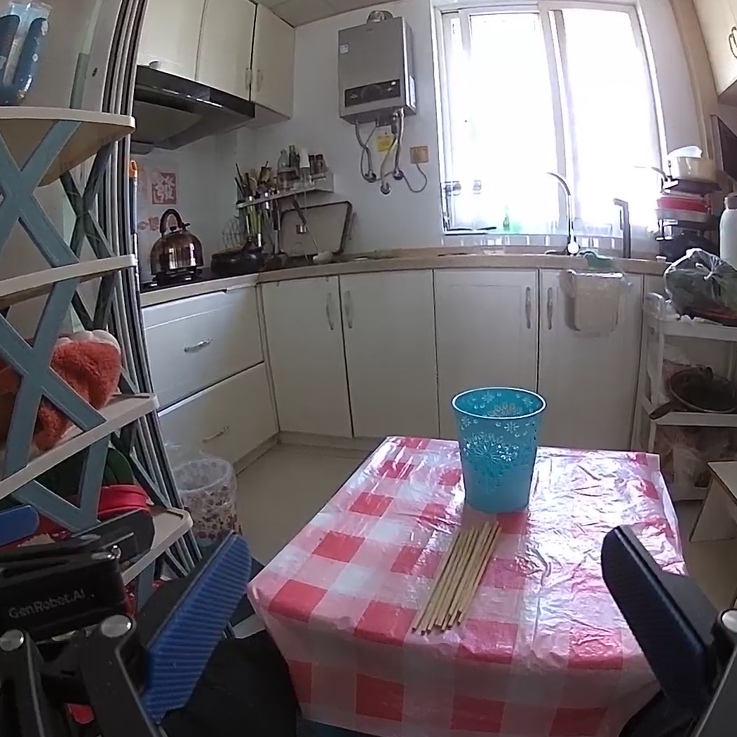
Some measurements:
the blue perforated cup how wide
[m] A rough figure will do.
approx. 0.11 m
How long is the blue perforated cup at its longest point in m? A rough figure will do.
approx. 0.19 m
How far away from the viewer does the blue perforated cup sit in m? A rough figure will do.
approx. 0.55 m
How far does the camera sit from the red-and-white checked cloth in m? A rough figure will do.
approx. 0.35 m
